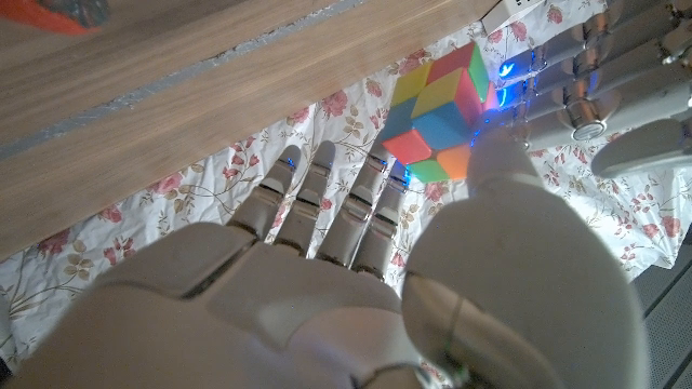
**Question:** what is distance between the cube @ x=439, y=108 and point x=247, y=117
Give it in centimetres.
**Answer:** 37.0 centimeters

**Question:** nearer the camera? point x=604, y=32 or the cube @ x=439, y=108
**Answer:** the cube @ x=439, y=108

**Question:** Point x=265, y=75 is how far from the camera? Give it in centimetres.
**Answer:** 32.0 centimeters

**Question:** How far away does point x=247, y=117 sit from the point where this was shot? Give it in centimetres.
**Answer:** 40.4 centimeters

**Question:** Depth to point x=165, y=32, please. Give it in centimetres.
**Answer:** 18.9 centimeters

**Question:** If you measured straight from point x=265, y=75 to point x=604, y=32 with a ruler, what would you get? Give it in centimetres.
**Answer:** 32.5 centimeters

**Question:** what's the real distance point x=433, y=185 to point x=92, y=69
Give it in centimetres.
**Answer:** 55.0 centimeters

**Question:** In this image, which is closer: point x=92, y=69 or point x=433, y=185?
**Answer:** point x=92, y=69

